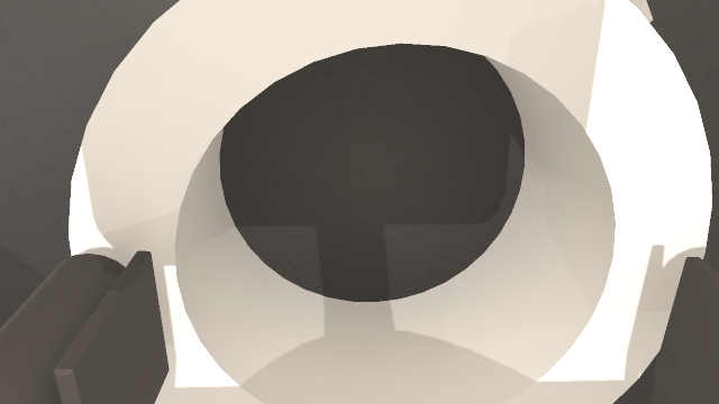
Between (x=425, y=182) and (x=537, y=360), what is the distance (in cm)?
5.2

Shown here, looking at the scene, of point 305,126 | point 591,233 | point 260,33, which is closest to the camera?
point 260,33

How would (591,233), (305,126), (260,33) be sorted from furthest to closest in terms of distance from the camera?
1. (305,126)
2. (591,233)
3. (260,33)

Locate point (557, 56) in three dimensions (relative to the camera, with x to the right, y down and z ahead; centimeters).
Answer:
(3.0, -2.2, 8.8)

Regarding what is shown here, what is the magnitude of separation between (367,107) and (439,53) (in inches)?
0.82

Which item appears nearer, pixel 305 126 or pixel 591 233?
pixel 591 233

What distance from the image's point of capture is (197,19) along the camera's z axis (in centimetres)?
8.3

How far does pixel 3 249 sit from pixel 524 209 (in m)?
0.131

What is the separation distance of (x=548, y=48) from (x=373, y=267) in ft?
0.272

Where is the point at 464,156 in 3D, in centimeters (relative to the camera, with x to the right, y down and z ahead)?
(2.6, -1.1, 14.5)

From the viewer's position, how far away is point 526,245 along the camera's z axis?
0.139 metres

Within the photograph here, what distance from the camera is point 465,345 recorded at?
13.4 centimetres

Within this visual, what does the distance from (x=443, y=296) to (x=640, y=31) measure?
8.6 cm

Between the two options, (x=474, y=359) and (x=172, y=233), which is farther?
(x=474, y=359)

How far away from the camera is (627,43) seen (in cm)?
8.8

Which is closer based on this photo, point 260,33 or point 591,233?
point 260,33

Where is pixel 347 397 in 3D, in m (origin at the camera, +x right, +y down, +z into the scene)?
(-0.003, 0.042, 0.124)

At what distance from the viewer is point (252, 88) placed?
87 millimetres

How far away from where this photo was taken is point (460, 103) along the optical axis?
13.9 cm

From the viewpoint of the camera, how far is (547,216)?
132 millimetres

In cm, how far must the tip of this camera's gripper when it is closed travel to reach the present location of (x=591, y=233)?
4.0

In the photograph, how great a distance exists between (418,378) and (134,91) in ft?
0.279

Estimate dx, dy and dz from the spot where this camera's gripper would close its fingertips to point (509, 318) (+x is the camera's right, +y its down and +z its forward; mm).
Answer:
(25, 7, 35)

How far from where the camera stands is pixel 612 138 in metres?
0.094

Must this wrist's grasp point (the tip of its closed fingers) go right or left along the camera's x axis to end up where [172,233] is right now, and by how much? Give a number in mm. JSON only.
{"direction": "left", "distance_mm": 40}

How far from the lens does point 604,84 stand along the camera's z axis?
0.296 feet
